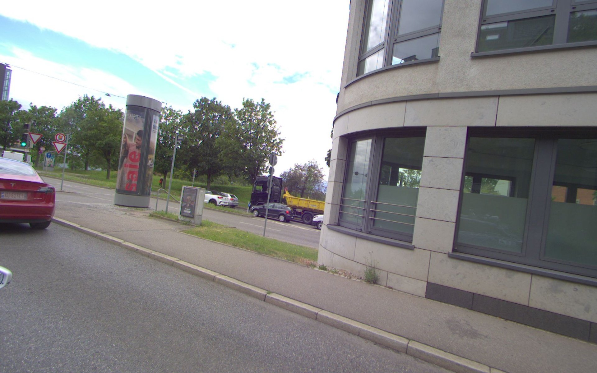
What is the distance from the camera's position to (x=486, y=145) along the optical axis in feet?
22.2

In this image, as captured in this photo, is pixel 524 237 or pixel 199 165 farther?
pixel 199 165

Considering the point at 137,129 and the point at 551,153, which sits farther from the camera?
the point at 137,129

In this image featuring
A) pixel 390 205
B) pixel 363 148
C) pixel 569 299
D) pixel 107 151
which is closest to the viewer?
pixel 569 299

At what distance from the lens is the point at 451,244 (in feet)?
16.1

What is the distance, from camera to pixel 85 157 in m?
53.3

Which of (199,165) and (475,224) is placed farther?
(199,165)

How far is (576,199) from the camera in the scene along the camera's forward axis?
4367mm

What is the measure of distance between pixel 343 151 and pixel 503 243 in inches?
140

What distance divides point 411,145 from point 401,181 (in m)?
2.43

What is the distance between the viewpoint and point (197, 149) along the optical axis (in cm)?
3955

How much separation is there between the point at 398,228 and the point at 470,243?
3.94 feet

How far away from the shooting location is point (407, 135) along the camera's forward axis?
5671 millimetres

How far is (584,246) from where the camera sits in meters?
4.25

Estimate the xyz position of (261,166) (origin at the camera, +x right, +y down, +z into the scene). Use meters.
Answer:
(-4.31, -3.07, 34.02)

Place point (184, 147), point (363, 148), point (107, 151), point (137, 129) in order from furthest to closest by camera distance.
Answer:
1. point (107, 151)
2. point (184, 147)
3. point (137, 129)
4. point (363, 148)

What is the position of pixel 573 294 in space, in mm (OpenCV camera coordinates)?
(3691, 1298, 4132)

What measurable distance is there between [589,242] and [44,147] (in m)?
61.8

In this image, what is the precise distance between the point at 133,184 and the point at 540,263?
46.9 feet

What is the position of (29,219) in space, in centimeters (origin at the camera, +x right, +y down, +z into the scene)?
(-515, 45, 584)

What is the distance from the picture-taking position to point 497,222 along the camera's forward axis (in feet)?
15.8

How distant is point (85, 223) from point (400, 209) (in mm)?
7613

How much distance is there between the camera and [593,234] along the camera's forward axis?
4.24m
